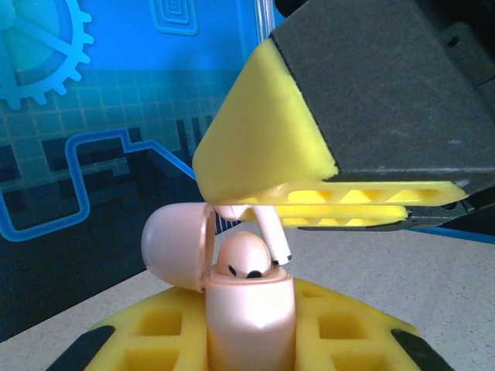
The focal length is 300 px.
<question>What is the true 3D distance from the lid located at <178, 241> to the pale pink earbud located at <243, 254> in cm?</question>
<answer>1.5</answer>
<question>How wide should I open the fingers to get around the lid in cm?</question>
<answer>1.8</answer>
